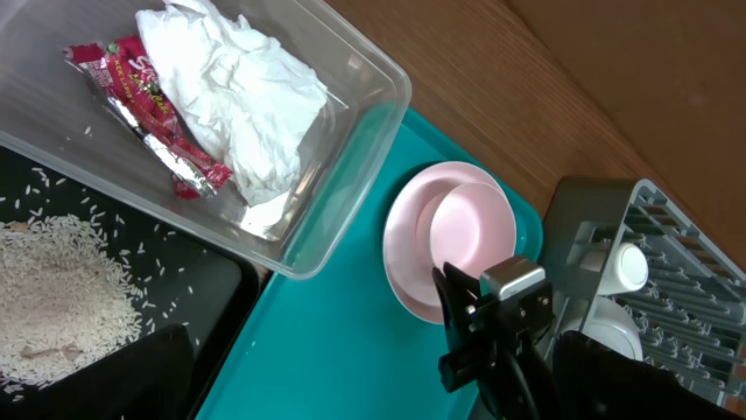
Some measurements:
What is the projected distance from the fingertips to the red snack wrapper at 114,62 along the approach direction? 219 mm.
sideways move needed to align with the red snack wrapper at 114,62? Left 188 mm.
